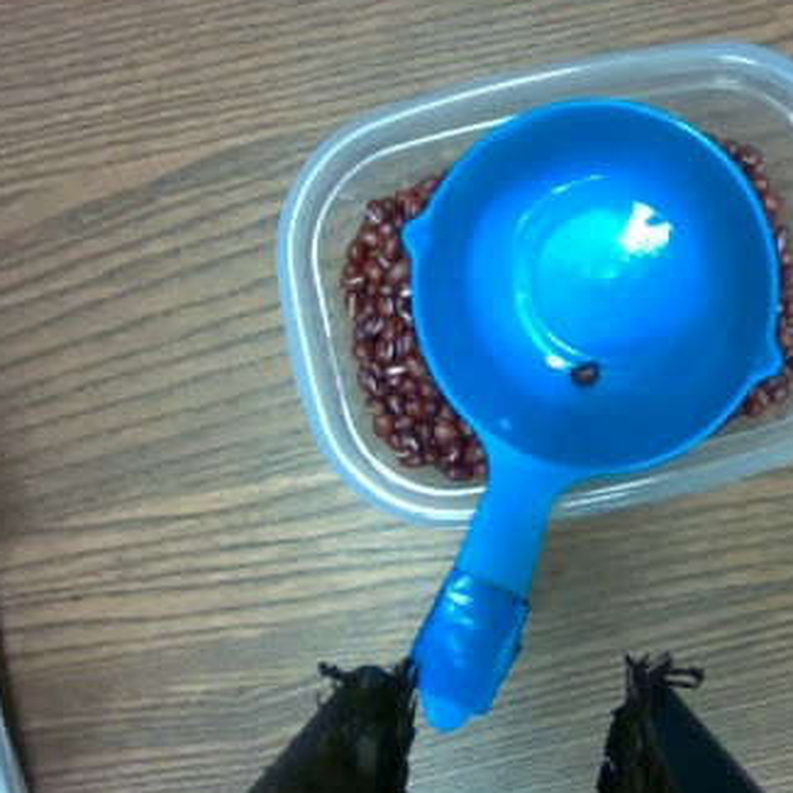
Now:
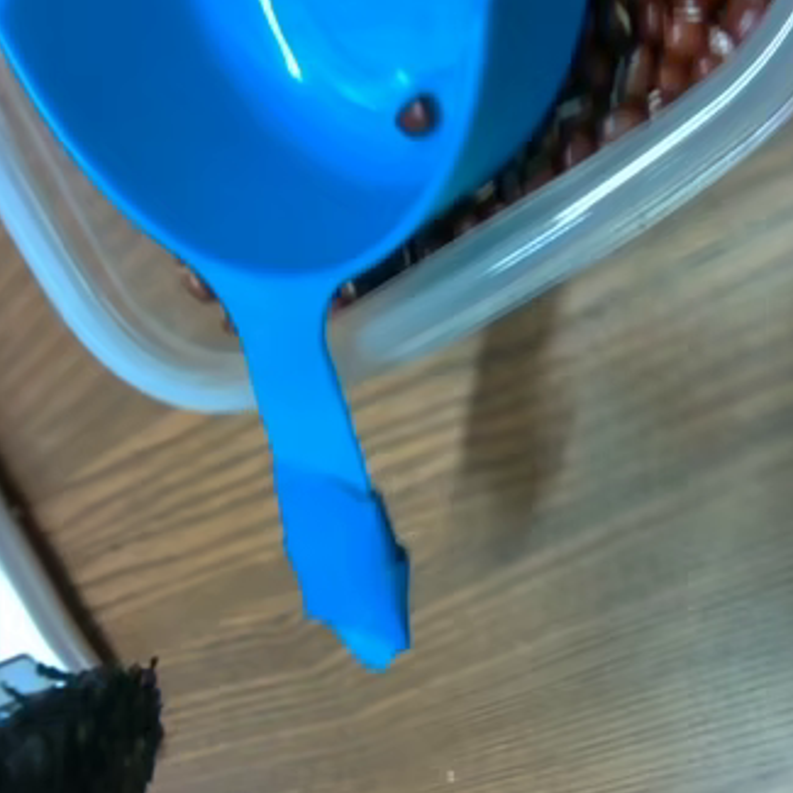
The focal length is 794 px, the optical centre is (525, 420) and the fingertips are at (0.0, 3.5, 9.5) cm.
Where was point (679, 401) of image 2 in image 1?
[635, 578]
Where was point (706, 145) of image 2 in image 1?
[766, 459]
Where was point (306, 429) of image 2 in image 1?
[504, 550]
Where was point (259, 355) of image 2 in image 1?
[496, 498]
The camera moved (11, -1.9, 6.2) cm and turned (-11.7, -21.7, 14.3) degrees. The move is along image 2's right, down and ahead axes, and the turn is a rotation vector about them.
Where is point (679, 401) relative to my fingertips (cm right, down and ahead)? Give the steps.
Same point in image 1: (635, 578)
Lens distortion: small
With the camera's turn undone = (635, 578) rotated by (11.7, 21.7, -14.3) degrees = (990, 347)
Disparity in x = 990 - 679 = 311 px
Pixels from centre = 990 - 525 = 465 px
Depth = (focal length * move right - pixels from centre * move ahead) / disparity = (794 * 11 - 465 * 6.2) / 311 = (8734 - 2883) / 311 = 5851 / 311 = 18.8 cm
Right of the camera = (x - centre x) * depth / focal length = (679 - 525) * 18.8 / 794 = 3.6 cm
Down from the camera = (y - centre y) * depth / focal length = (401 - 420) * 18.8 / 794 = -0.4 cm
Offset = (right, down, depth) - fingertips = (3.6, -0.4, 18.8) - (0.0, 3.5, 9.5) = (3.6, -3.9, 9.3) cm
Would the fingertips close on that exact spot? no
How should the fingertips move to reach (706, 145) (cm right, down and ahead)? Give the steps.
Same point in image 1: (766, 459)
Lens distortion: small
With the camera's turn undone = (766, 459) rotated by (11.7, 21.7, -14.3) degrees = (1146, 165)
Disparity in x = 1146 - 706 = 440 px
Pixels from centre = 1146 - 525 = 621 px
Depth = (focal length * move right - pixels from centre * move ahead) / disparity = (794 * 11 - 621 * 6.2) / 440 = (8734 - 3850.2) / 440 = 4883.8 / 440 = 11.1 cm
Right of the camera = (x - centre x) * depth / focal length = (706 - 525) * 11.1 / 794 = 2.5 cm
Down from the camera = (y - centre y) * depth / focal length = (145 - 420) * 11.1 / 794 = -3.8 cm
Offset = (right, down, depth) - fingertips = (2.5, -3.8, 11.1) - (0.0, 3.5, 9.5) = (2.5, -7.3, 1.6) cm
Would the fingertips close on that exact spot? no
